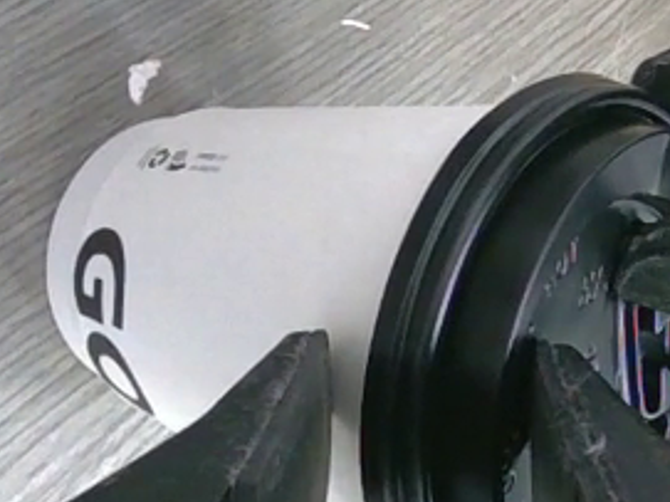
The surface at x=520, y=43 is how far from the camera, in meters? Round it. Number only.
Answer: 0.32
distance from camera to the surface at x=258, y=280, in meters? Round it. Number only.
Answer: 0.16
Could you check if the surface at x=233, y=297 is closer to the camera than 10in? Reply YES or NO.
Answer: YES
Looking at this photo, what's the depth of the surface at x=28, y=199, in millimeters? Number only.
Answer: 216
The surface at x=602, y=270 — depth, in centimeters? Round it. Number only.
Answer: 15
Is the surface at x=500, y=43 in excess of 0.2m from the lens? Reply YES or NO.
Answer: YES
